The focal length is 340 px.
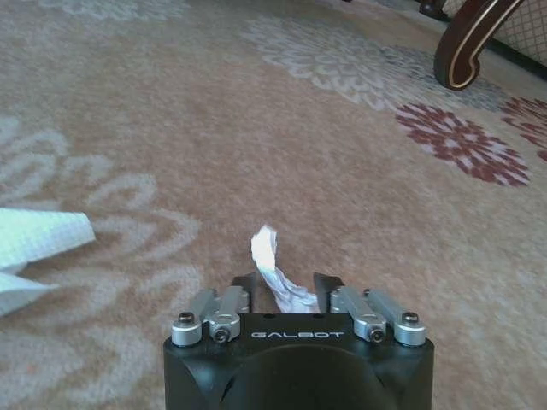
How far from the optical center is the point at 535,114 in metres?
0.707

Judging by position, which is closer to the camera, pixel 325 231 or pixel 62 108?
pixel 325 231

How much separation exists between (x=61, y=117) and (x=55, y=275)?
18.1cm

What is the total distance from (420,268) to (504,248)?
0.398 ft

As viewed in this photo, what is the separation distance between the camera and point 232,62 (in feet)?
1.656

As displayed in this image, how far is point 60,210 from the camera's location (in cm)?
23.3

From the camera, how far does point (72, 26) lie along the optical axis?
0.453 m

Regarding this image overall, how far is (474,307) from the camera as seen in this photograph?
26.4 cm

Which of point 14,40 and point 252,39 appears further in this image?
point 252,39

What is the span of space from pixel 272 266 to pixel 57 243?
132mm

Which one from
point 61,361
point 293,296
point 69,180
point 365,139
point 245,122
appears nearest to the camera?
point 61,361

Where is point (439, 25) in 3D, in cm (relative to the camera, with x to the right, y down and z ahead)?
(66.0, -71.0, 128.1)

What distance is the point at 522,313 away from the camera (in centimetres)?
27.2

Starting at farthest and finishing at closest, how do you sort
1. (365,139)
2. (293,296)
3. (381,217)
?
(365,139)
(381,217)
(293,296)

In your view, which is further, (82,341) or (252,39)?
(252,39)

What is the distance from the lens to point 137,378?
16.9cm

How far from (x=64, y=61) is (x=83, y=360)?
0.358m

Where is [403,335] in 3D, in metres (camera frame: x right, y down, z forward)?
(0.048, 0.046, 0.119)

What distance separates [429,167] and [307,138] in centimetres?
16.0

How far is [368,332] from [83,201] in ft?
0.719

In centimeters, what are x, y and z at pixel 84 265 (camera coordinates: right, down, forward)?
(-11.6, 3.6, 20.7)

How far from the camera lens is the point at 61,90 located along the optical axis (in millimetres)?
342

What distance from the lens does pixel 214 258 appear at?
23.7 cm
